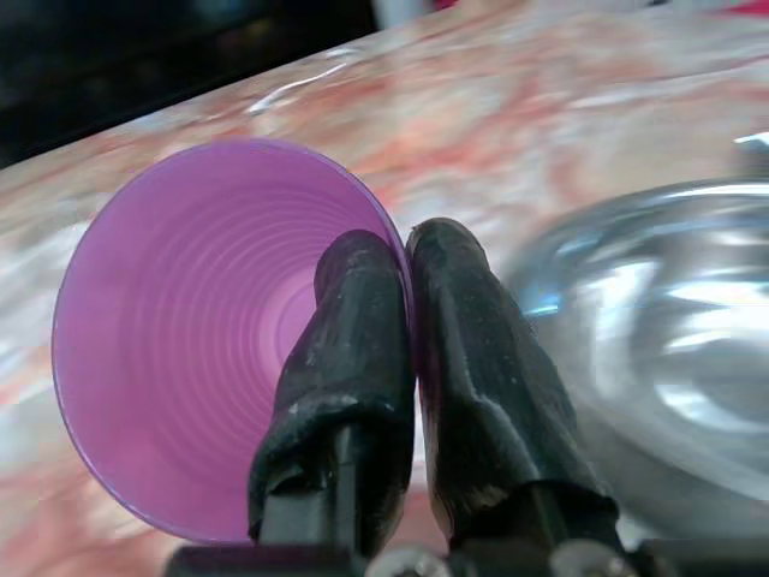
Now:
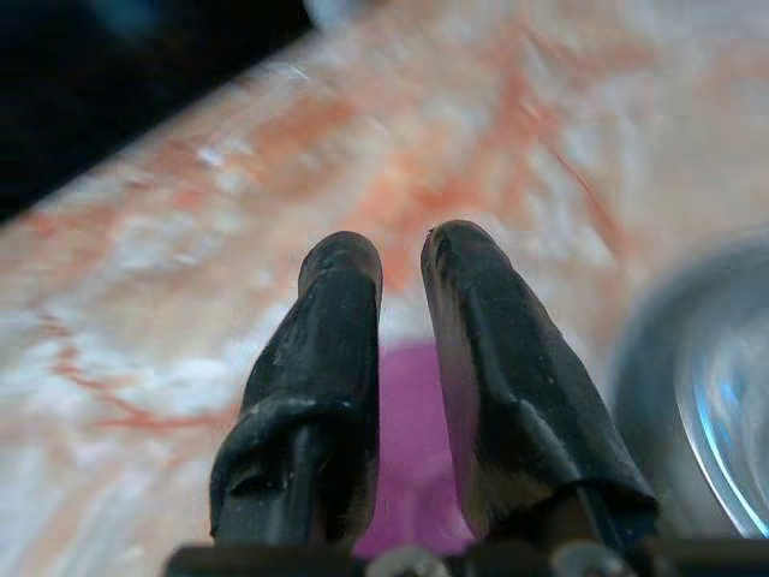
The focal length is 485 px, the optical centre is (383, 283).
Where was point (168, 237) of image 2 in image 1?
hidden
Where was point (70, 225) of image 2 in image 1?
[128, 146]
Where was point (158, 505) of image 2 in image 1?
hidden
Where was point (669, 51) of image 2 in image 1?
[665, 70]
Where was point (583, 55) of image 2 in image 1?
[593, 66]
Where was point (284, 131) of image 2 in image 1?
[326, 96]
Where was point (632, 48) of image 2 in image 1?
[635, 65]
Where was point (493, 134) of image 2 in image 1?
[499, 114]
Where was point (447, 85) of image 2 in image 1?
[473, 76]
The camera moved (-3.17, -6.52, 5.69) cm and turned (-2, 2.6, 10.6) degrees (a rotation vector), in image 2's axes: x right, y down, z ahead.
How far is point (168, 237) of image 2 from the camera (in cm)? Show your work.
Match in image 1: hidden, so can't triangulate
Estimated depth ≈ 43.6 cm
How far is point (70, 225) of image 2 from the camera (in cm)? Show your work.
Match in image 1: (128, 146)
Lens distortion: small
With the camera's turn undone = (128, 146) rotated by (2, -2.6, -10.6) degrees = (73, 177)
Disparity in y = 177 - 225 = -48 px
Pixels from centre = 177 - 283 = -106 px
Depth = (focal length · move down - pixels from centre · move ahead) / disparity = (485 · (-6.52) - (-106) · 5.69) / (-48) = (-3162.2 - (-603.14)) / (-48) = -2559.06 / (-48) = 53.3 cm
